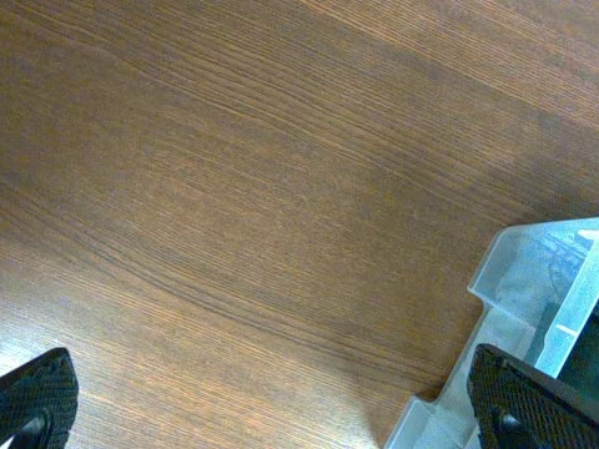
The sideways correction needed to align the end effector with the container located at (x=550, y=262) is 0.187 m right.
Looking down the gripper's axis, the fingertips are behind the container by 0.164 m.
